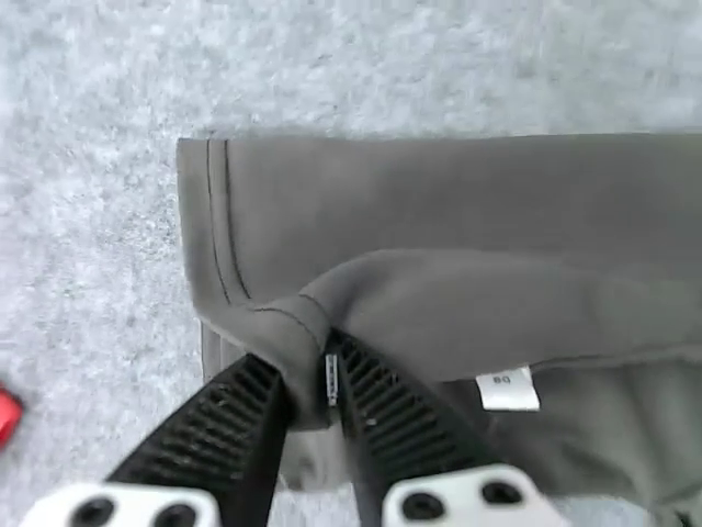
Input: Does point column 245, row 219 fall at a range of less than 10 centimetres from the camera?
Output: nope
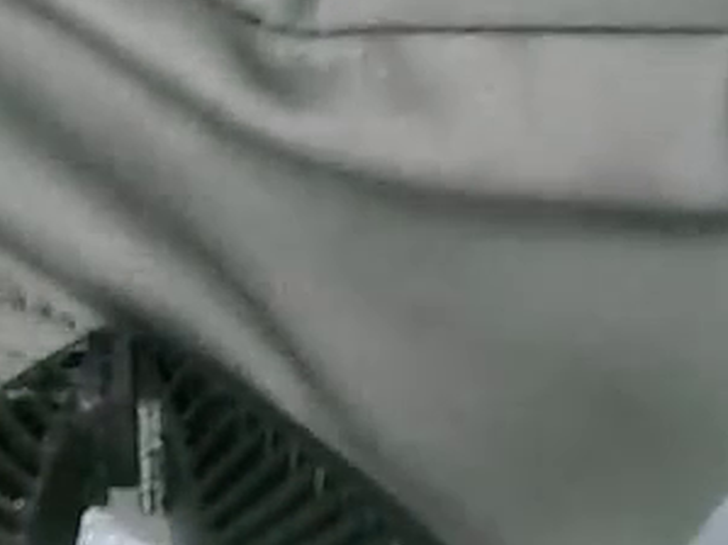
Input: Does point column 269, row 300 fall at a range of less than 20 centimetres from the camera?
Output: yep
